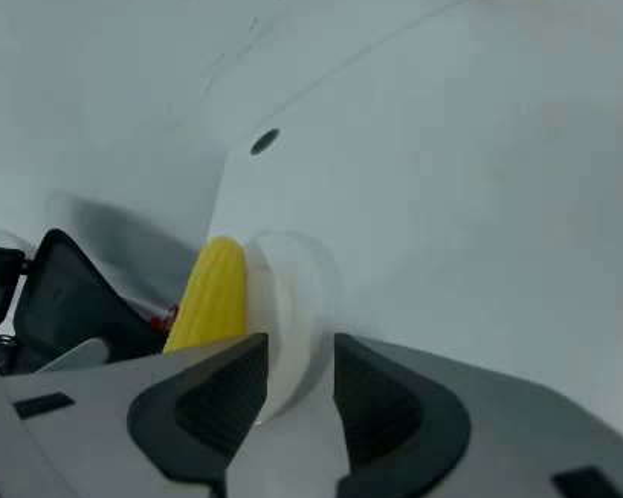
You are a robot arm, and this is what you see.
1. how far apart pixel 216,17 and the corn near 211,294
Measure in mm. Digits only.
516
2. Tell me the distance from the viewpoint to pixel 321,75. Measure in mm. Digits only.
423
3. camera to the corn near 211,294 distance pls
Measure in mm. Digits only.
161
4. Estimate the camera's range to pixel 258,168. Measure in mm. Digits only.
342
5. depth of pixel 133,75
Measure in mm. Digits only.
337
